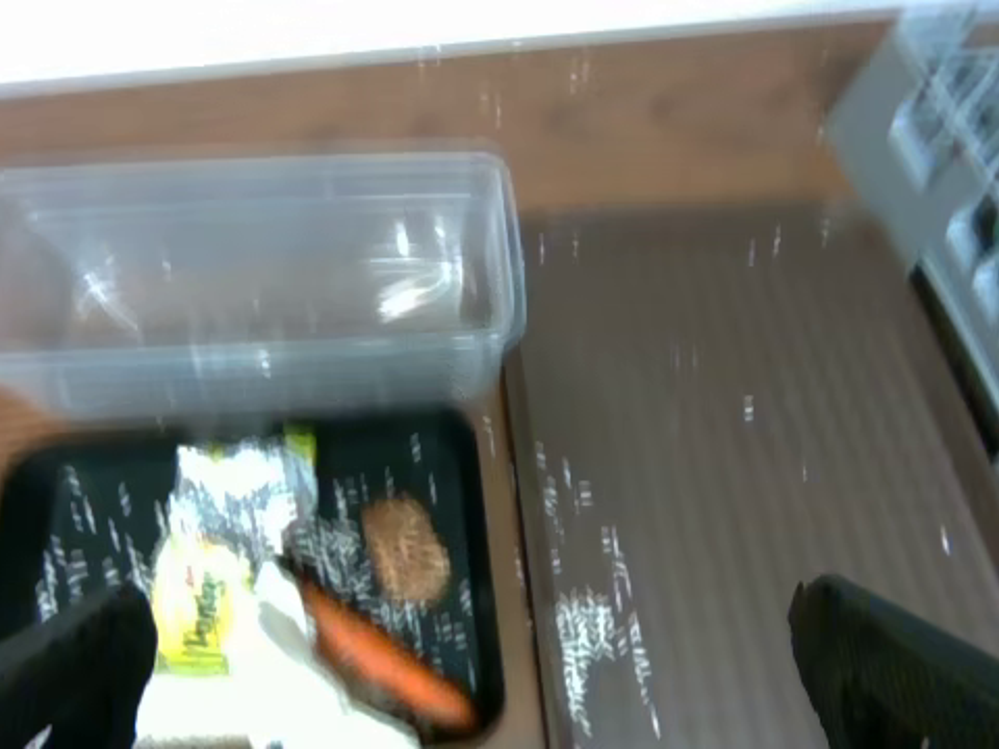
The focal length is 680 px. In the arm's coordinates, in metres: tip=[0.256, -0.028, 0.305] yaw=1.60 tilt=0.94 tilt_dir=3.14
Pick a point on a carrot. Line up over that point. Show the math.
Carrot: pixel (356, 643)
Spot straight below the gripper: (448, 700)
Gap right in the image: about -0.049 m
Gap up in the image: about 0.026 m
Image right, in the arm's axes = (cos(yaw), sin(yaw)) = (cos(1.60), sin(1.60)) = (-0.029, 1.000)
Image up, in the arm's axes = (-sin(yaw), cos(yaw)) = (-1.000, -0.029)
Move = gap right * image right + gap up * image up = -0.049 * (-0.029, 1.000) + 0.026 * (-1.000, -0.029) = (-0.025, -0.050) m
New position = tip + move = (0.256, -0.028) + (-0.025, -0.050) = (0.231, -0.078) m
Distance to move = sqrt((-0.025)^2 + (-0.050)^2) = 0.056 m
Lined up before the move (within 0.02 m)? 0.056 >= 0.02, so no
